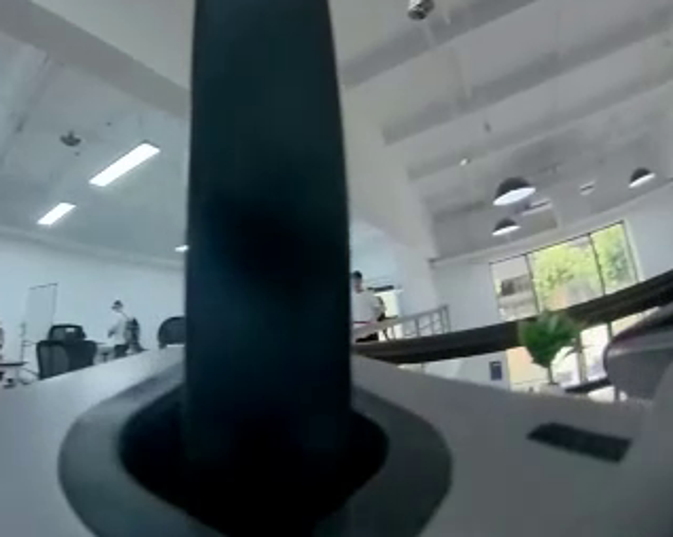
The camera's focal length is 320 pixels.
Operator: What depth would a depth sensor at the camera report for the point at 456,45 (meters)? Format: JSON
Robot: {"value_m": 3.01}
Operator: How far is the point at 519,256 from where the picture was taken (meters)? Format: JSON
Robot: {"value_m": 5.94}
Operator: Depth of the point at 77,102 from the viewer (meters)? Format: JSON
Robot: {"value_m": 2.21}
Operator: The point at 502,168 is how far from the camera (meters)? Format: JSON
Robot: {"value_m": 5.60}
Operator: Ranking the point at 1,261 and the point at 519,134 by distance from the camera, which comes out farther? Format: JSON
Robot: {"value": "point at 519,134"}
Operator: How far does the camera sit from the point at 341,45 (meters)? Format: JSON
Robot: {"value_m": 2.78}
